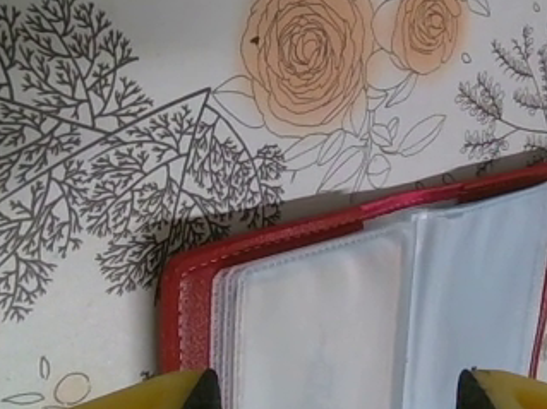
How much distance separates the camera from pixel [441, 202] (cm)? 19.4 cm
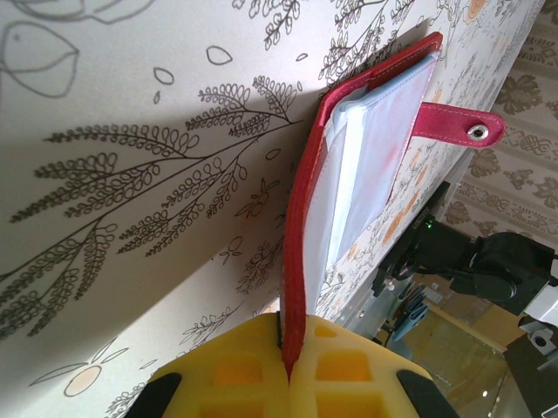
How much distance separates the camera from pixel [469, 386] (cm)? 409.7 cm
